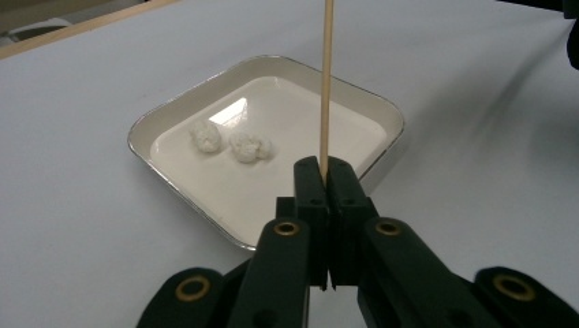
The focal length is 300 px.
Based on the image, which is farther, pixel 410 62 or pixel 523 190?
pixel 410 62

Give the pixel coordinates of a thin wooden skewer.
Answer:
(327, 82)

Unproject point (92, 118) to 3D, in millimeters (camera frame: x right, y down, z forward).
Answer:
(-161, -38, 240)

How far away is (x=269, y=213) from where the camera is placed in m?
0.174

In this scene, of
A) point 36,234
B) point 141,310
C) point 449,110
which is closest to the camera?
point 141,310

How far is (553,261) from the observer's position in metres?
0.153

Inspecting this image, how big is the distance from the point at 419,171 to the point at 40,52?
1.296 feet

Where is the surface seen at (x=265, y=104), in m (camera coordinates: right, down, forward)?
(-0.020, -0.049, 0.245)

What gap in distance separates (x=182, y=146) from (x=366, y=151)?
0.429ft

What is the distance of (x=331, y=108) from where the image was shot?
0.785 feet

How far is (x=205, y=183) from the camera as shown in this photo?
0.190 metres

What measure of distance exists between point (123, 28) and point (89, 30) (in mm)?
41

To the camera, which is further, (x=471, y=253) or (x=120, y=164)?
(x=120, y=164)

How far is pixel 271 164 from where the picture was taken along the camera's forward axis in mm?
199

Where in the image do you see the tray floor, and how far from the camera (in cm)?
[307,116], 23.3 cm

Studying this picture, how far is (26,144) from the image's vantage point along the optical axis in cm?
22.1

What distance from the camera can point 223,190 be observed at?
0.609ft

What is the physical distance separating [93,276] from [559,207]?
26.5 cm

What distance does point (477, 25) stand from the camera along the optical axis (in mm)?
342
